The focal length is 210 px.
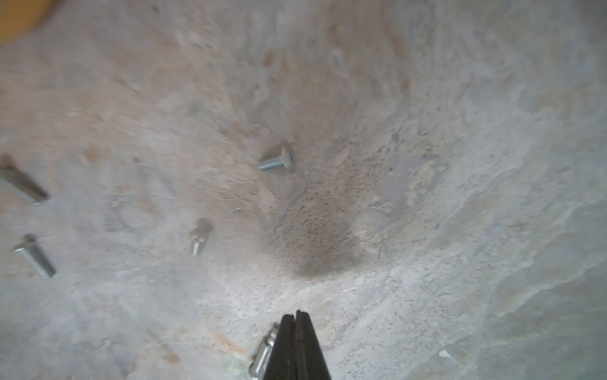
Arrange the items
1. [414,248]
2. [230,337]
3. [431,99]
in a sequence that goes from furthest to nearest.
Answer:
[230,337] > [414,248] > [431,99]

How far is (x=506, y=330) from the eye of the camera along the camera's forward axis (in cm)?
11.9

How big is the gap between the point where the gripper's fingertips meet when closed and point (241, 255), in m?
0.042

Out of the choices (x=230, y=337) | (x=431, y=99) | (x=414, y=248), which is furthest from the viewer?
(x=230, y=337)

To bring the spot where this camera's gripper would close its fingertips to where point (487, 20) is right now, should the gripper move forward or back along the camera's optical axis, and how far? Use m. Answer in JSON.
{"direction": "back", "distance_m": 0.018}

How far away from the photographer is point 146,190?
0.106 metres

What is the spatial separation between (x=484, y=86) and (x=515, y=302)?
10.5 centimetres

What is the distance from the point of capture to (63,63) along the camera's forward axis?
90 mm

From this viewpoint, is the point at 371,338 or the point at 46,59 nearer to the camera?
the point at 46,59

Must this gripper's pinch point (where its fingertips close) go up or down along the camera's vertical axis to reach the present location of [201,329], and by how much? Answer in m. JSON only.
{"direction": "down", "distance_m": 0.023}

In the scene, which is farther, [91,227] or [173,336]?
[173,336]

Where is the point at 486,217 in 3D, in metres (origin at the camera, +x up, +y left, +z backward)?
(-0.007, -0.090, -0.100)

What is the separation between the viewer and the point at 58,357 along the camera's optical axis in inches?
5.87

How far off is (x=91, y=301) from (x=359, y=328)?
16.4 cm

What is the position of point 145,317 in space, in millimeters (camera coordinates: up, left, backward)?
(-67, 92, -132)

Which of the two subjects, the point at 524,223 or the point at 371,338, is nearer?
the point at 524,223

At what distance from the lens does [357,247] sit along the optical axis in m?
0.108

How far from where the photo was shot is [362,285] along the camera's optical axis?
115mm

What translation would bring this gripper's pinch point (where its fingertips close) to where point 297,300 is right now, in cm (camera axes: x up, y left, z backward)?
(-0.2, -0.1, -2.6)

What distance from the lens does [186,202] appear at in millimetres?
106

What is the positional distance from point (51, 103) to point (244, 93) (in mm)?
88

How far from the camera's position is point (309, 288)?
118mm

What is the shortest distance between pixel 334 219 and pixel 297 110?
0.165ft

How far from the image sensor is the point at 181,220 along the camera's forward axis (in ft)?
0.360

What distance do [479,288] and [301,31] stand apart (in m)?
0.143

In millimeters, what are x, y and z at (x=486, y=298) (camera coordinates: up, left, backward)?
(-48, -103, -113)

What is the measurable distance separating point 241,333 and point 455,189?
0.138 m
